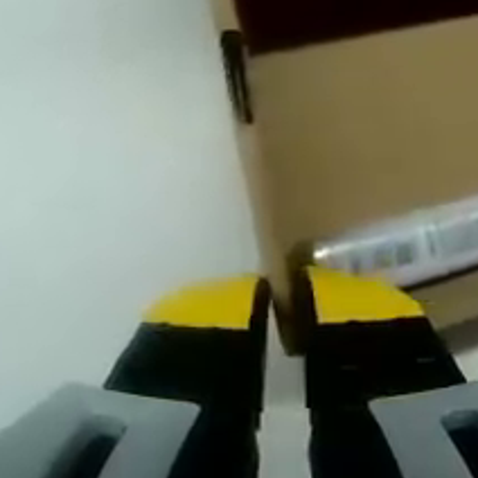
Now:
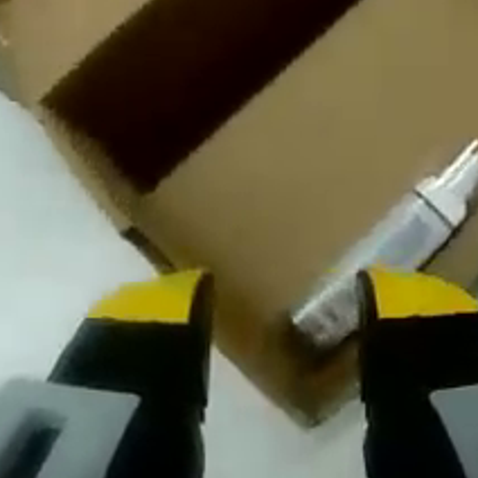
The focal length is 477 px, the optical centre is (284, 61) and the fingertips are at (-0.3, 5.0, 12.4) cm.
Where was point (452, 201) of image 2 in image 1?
out of view
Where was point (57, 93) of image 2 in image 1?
out of view
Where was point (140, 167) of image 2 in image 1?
[258, 27]
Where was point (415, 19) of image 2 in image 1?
out of view
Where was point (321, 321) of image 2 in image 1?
[342, 266]
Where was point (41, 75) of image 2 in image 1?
out of view
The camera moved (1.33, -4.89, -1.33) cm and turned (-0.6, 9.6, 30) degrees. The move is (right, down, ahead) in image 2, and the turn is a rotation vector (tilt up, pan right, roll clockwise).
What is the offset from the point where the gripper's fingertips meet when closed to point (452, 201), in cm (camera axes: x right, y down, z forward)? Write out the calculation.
Same point in image 1: out of view, so can't triangulate
Depth by eye: about 19.9 cm
Right of the camera: about 7.5 cm
Down from the camera: about 6.3 cm
From the fingertips = (right, down, depth) - fingertips = (7.5, 6.3, 19.9) - (-0.3, 5.0, 12.4) = (7.8, 1.3, 7.5) cm
Would the fingertips close on that exact spot? no
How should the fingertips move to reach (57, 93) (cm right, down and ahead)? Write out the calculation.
Same point in image 1: out of view, so can't triangulate
Depth by eye: about 16.9 cm
Right of the camera: about -8.8 cm
Down from the camera: about 1.3 cm
From the fingertips = (right, down, depth) - fingertips = (-8.8, 1.3, 16.9) - (-0.3, 5.0, 12.4) = (-8.5, -3.7, 4.5) cm
Would the fingertips close on that exact spot? no
